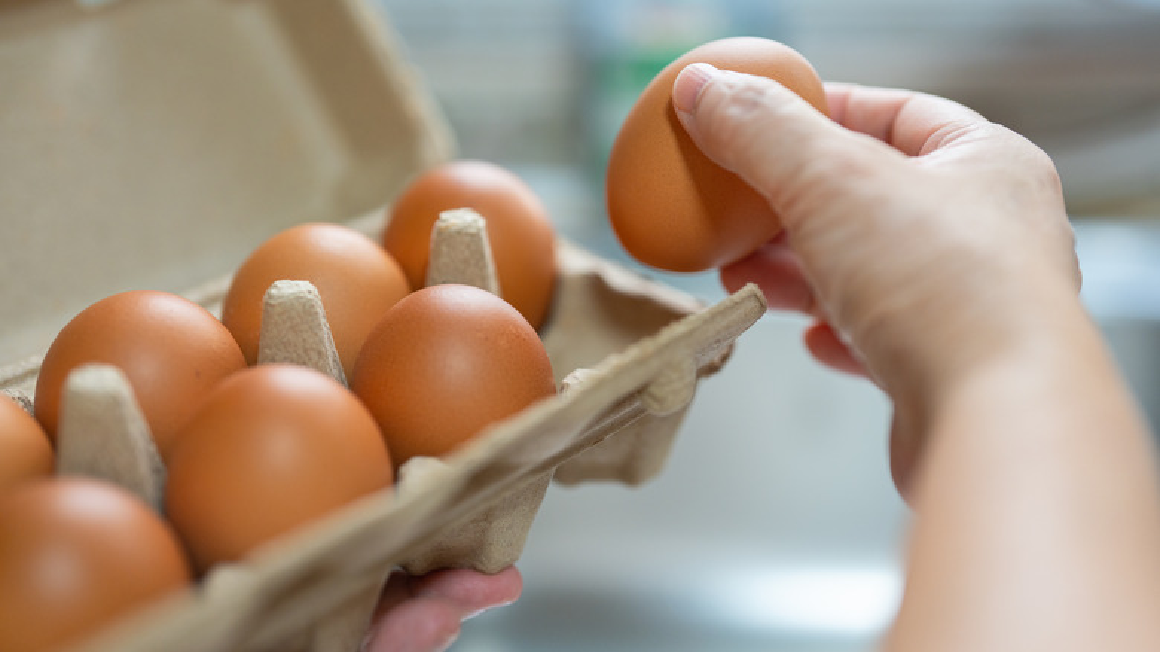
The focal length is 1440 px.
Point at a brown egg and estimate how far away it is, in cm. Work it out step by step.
Location: (683, 177)
Edges: (647, 264), (754, 37)
Span in the image = √((754 − 647)² + (264 − 37)²) = 251 px
Physical span ≈ 5.6 cm
Depth = focal length × physical span ÷ span in the image = 1440 × 5.6 ÷ 251 = 32.1 cm
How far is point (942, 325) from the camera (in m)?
0.270
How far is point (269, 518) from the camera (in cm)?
26.0
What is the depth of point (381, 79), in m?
0.399
